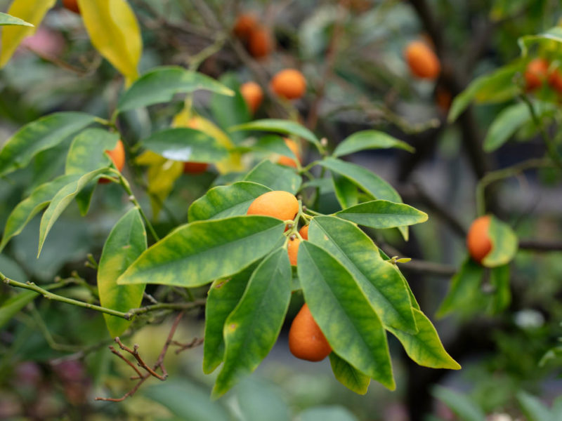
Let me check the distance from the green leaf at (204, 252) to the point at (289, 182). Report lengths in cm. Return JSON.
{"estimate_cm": 9.2}

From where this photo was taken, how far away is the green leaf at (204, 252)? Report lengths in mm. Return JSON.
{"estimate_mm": 334}

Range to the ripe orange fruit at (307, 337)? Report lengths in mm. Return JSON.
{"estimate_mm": 354}

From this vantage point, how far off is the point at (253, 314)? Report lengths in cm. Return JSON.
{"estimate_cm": 32.7}

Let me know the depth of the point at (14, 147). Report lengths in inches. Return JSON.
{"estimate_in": 17.9}

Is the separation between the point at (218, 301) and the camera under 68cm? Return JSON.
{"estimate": true}

